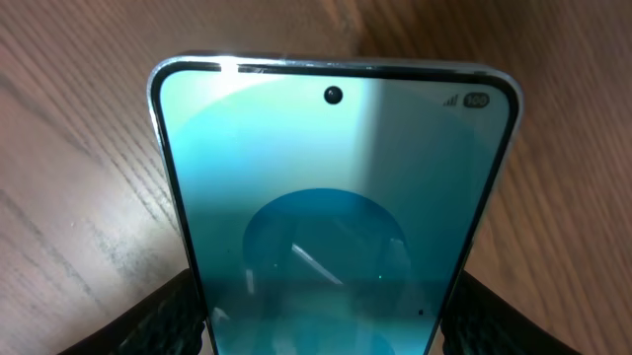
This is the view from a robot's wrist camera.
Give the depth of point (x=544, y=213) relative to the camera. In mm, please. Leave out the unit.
250
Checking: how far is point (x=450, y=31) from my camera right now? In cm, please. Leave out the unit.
21.5
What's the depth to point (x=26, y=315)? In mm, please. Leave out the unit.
234
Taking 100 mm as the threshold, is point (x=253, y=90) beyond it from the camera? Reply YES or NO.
NO
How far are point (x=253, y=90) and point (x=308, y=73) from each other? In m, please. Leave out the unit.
0.011
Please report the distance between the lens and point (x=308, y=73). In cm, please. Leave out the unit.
6.0
